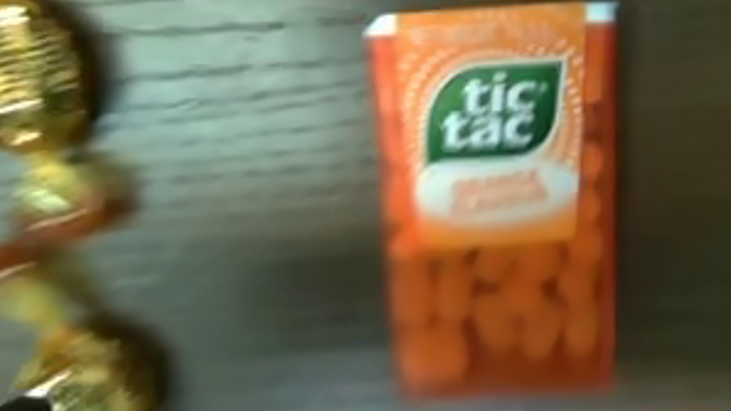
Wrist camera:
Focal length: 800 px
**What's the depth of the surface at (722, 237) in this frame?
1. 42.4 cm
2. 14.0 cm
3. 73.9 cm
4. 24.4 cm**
2. 14.0 cm

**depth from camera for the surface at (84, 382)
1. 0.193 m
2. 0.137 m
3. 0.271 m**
2. 0.137 m

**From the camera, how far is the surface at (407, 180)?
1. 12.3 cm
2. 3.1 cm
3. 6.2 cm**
1. 12.3 cm

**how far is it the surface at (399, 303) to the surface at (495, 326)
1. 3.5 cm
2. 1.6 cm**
2. 1.6 cm

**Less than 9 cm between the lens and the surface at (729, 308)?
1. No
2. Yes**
1. No

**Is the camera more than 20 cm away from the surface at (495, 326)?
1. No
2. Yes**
1. No

